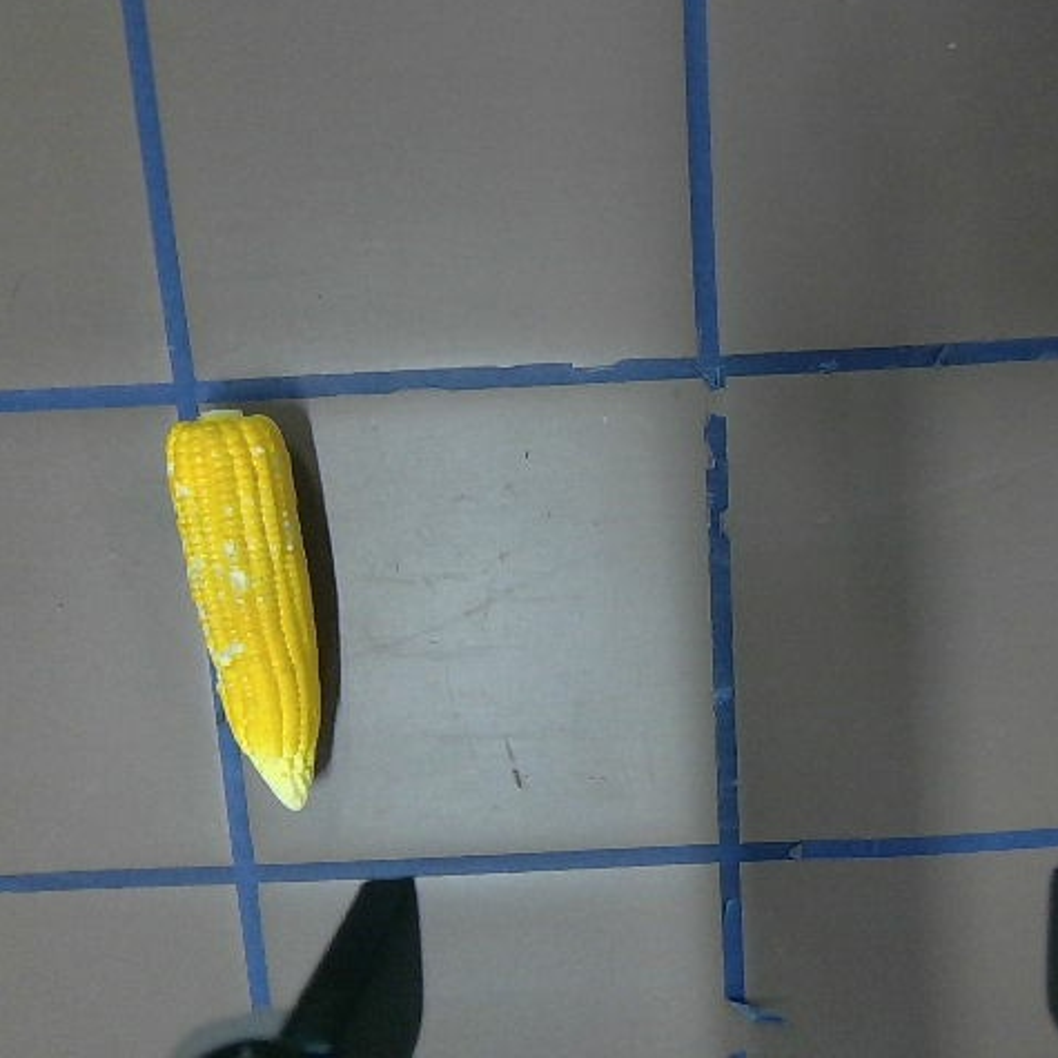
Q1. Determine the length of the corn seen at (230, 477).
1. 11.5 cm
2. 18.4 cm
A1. 2

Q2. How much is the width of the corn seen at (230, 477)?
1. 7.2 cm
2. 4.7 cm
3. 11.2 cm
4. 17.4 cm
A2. 2

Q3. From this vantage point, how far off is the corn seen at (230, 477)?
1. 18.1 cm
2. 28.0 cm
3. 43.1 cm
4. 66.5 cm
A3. 3

